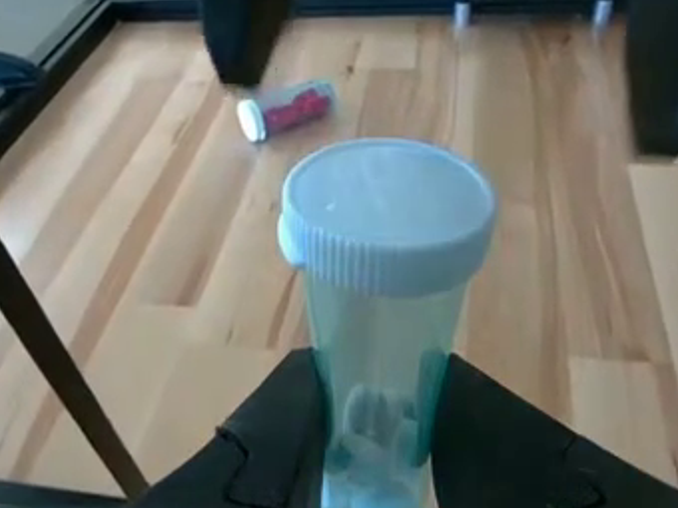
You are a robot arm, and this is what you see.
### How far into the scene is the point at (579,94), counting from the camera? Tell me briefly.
Approximately 435 millimetres.

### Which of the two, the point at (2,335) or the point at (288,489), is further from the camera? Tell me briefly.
I think the point at (2,335).

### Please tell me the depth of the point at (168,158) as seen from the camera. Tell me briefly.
Estimated at 425 millimetres.

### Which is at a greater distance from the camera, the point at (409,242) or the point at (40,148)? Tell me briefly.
The point at (40,148) sits farther back.

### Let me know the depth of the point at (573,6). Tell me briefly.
About 506 millimetres.

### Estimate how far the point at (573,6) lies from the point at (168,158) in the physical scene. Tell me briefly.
Looks like 330 millimetres.

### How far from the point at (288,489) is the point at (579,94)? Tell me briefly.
Estimated: 428 millimetres.

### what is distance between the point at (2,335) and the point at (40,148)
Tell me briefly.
The distance is about 173 millimetres.

